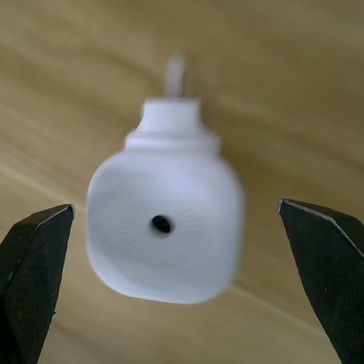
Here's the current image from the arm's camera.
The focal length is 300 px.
How long is the white rounded mosquito repellent heater at column 164, row 228, measured along its longest visible side?
A) 0.033 meters B) 0.007 meters C) 0.015 meters D) 0.072 meters
D
Estimate how far from the lens the white rounded mosquito repellent heater at column 164, row 228 is.
A) 0.093 meters B) 0.058 meters
A
How broad is the white rounded mosquito repellent heater at column 164, row 228?
A) 0.044 meters B) 0.221 meters C) 0.129 meters D) 0.075 meters
A
